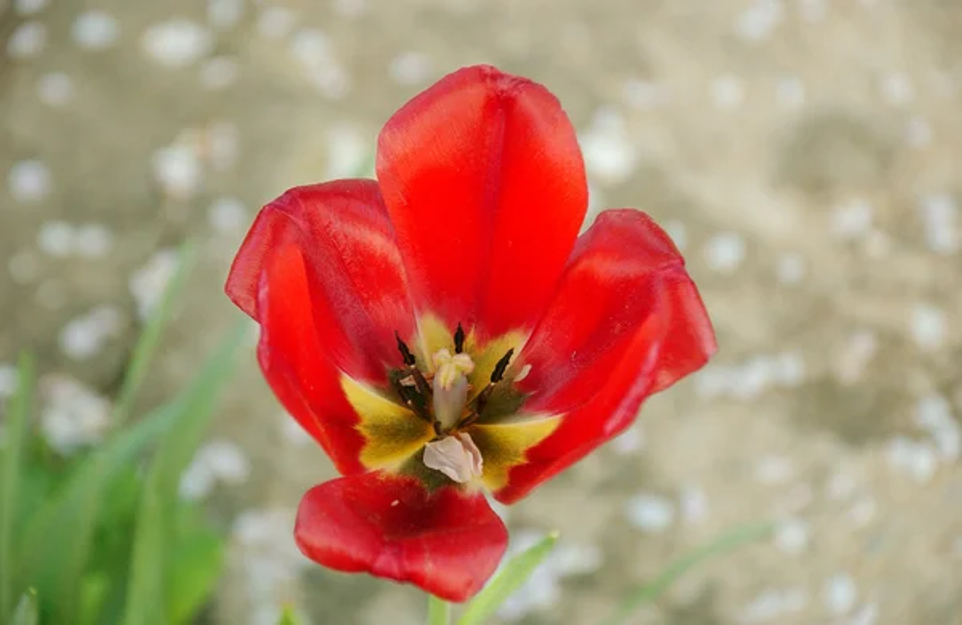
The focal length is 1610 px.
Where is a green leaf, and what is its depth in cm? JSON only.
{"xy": [93, 483], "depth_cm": 39.3}
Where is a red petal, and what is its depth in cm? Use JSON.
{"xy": [610, 342], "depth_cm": 29.3}
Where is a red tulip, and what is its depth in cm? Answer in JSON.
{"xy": [457, 327], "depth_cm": 31.4}
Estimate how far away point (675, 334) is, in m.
0.276
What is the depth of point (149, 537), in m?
0.361
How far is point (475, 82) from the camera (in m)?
0.293
